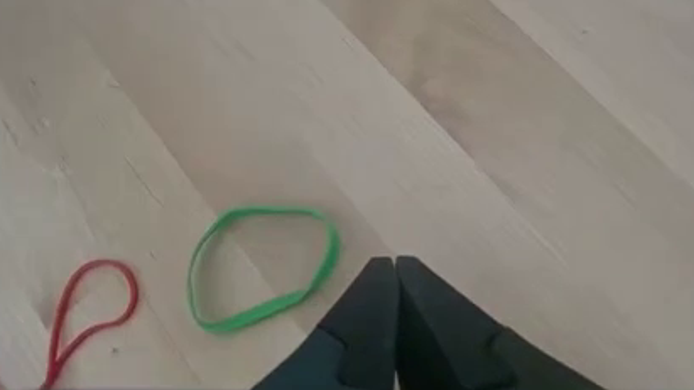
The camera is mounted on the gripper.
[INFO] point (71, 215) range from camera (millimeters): 248
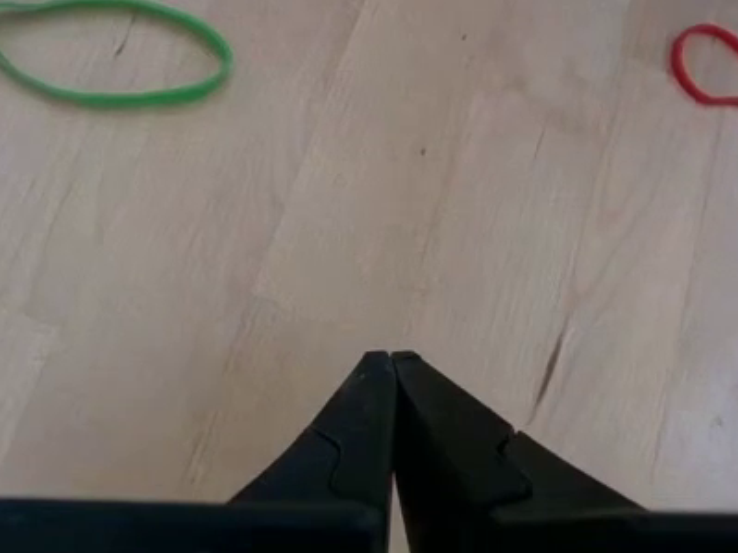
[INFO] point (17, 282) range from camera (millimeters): 159
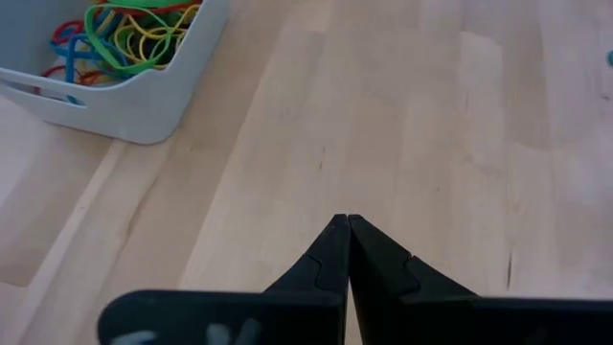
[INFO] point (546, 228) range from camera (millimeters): 256
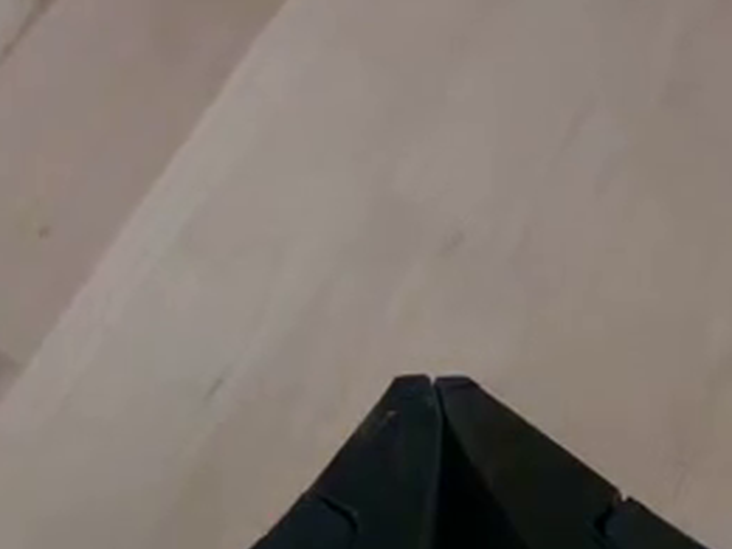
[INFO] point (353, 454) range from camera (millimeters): 83
